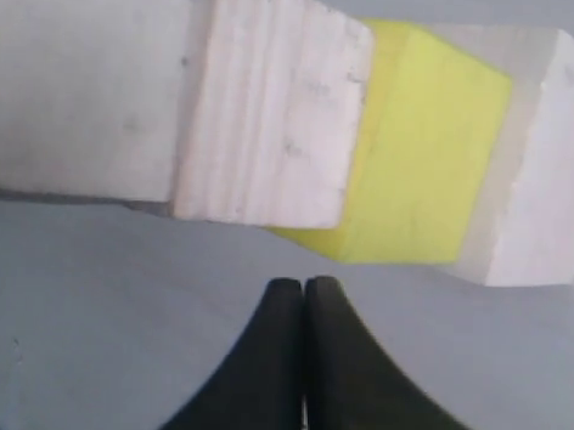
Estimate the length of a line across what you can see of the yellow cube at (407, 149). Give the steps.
Real size ~ 6.1 cm
Edges: (357, 262), (453, 47)
Size in pixels = sqrt((453 - 357)**2 + (262 - 47)**2) = 235 px
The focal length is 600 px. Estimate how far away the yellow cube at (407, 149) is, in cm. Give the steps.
Depth = focal length * real size / size in pixels = 600 * 6.1 / 235 = 15.6 cm
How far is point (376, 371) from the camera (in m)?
0.082
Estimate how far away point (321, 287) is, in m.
0.110
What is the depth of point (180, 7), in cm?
11.1
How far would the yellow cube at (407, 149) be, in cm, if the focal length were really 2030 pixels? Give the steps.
Depth = focal length * real size / size in pixels = 2030 * 6.1 / 235 = 52.7 cm
